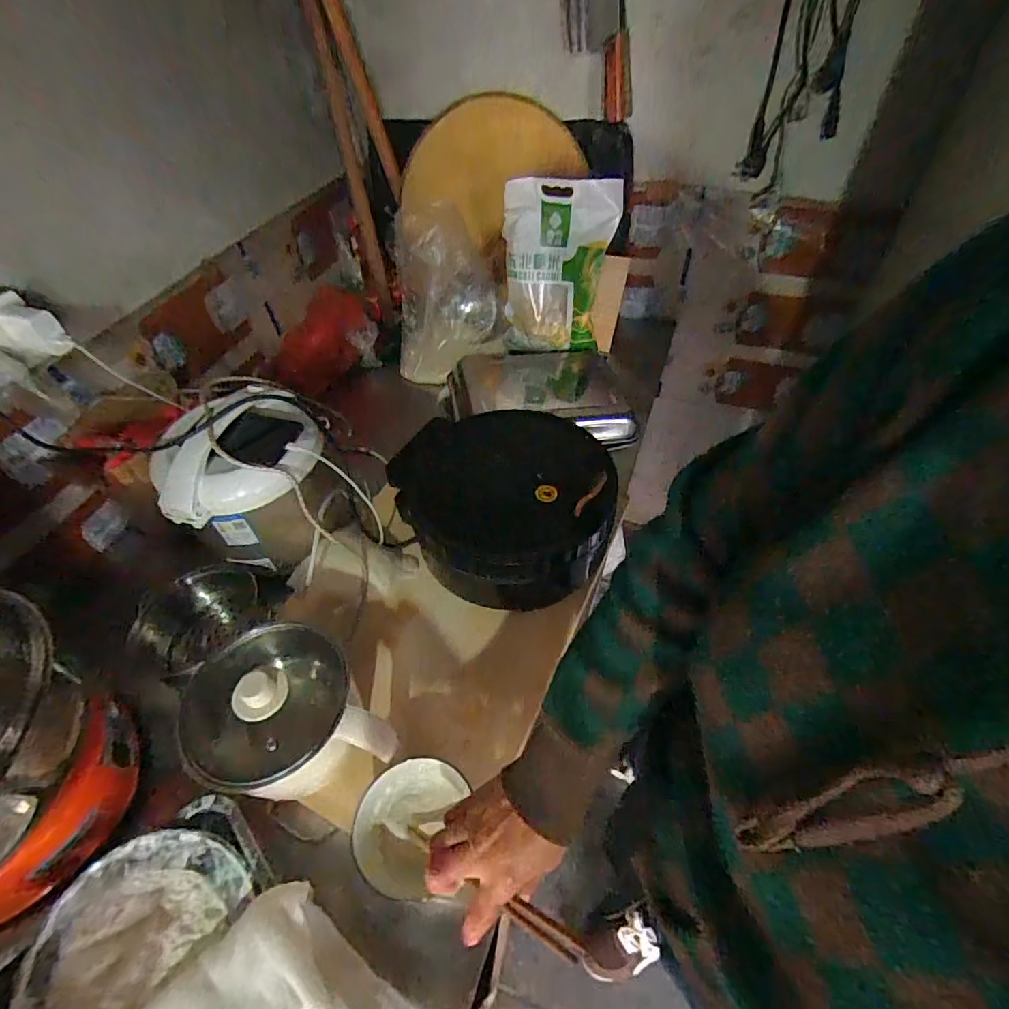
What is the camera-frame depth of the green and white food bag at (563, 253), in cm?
103.0
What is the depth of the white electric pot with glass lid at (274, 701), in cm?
54.1
